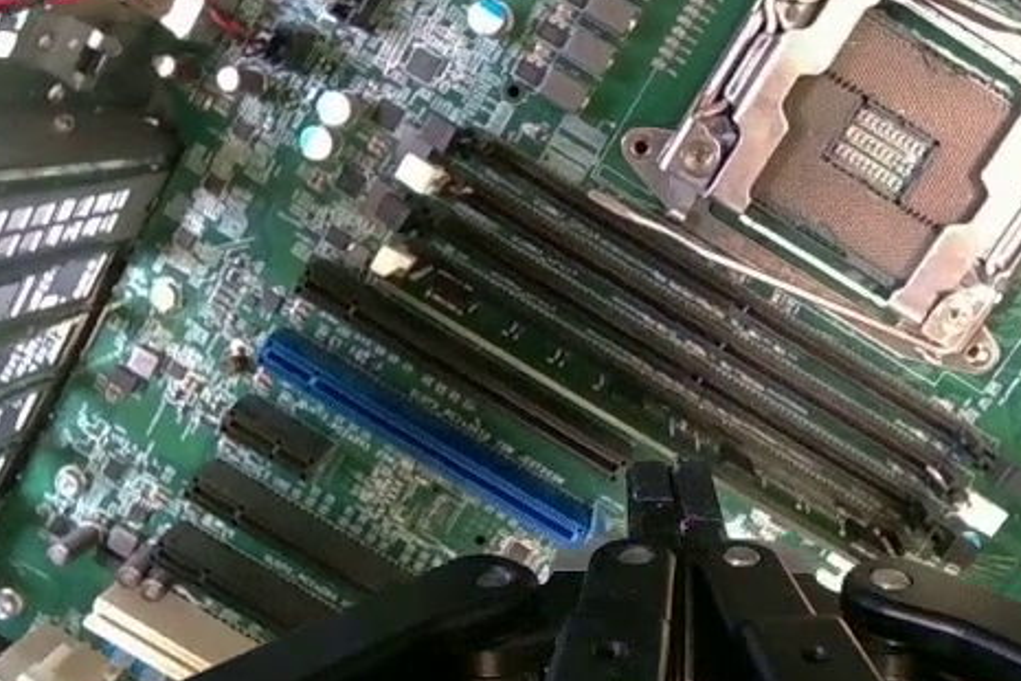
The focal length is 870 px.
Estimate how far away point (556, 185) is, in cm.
19.9
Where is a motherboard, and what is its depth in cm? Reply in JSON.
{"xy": [642, 124], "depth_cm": 20.2}
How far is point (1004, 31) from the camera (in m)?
0.193
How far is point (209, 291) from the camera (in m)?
0.215
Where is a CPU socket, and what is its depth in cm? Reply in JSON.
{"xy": [896, 132], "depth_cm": 19.7}
